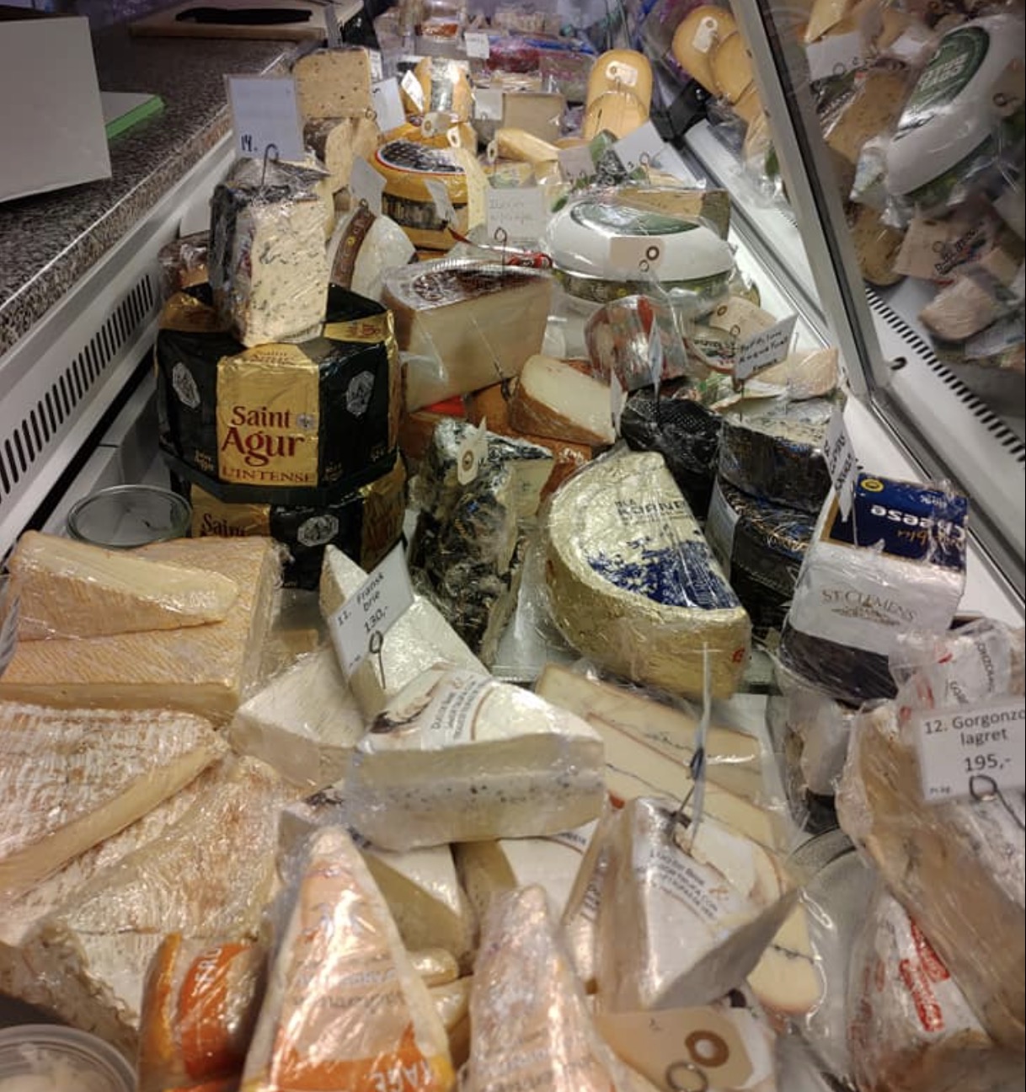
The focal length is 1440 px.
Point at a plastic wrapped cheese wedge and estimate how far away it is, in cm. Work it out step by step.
Location: (472, 764)
Opposite edges: (348, 771), (601, 758)
Apparent size = √((601 - 348)² + (771 - 758)²) = 253 px
True size ≈ 14.6 cm
Depth = focal length × true size / apparent size = 1440 × 14.6 / 253 = 83.1 cm
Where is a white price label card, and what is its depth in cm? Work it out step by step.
Location: (371, 611)
Opposite edges: (340, 662), (405, 555)
Apparent size = √((405 - 340)² + (662 - 555)²) = 125 px
True size ≈ 8.2 cm
Depth = focal length × true size / apparent size = 1440 × 8.2 / 125 = 94.5 cm
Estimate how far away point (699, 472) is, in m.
1.235
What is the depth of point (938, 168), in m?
1.049
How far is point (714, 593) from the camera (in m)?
1.072
